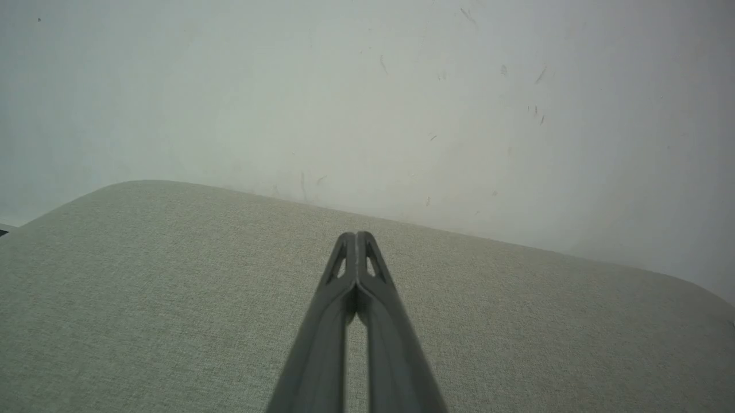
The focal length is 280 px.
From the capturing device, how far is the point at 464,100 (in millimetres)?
488

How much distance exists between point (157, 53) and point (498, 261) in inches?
25.21

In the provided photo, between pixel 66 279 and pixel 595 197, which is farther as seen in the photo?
pixel 595 197

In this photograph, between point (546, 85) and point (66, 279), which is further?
point (546, 85)

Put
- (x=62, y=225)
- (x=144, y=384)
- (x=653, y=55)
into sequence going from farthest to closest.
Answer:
1. (x=653, y=55)
2. (x=62, y=225)
3. (x=144, y=384)

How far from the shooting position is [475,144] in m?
0.516

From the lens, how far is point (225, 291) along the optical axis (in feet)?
0.828

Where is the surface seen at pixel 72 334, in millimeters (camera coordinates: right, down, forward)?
(-223, 104, 200)

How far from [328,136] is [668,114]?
601mm

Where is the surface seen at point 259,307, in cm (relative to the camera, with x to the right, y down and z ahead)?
(-9.1, 9.4, 24.1)

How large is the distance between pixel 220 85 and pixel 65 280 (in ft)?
1.258

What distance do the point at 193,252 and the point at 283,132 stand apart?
0.305 meters

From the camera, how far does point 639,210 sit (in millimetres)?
535

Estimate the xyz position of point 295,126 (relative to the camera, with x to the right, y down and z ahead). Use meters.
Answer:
(-0.133, -0.135, 0.530)

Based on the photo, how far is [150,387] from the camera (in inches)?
7.01

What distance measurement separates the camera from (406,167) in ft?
1.790

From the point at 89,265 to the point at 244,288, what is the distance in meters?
0.155

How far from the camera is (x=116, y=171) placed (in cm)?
58.9

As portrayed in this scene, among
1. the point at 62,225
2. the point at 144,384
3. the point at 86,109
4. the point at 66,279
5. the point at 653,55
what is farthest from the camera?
the point at 86,109

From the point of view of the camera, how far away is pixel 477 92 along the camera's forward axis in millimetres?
480

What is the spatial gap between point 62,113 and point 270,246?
23.08 inches

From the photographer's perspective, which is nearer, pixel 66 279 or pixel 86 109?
pixel 66 279

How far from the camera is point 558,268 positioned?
1.134ft
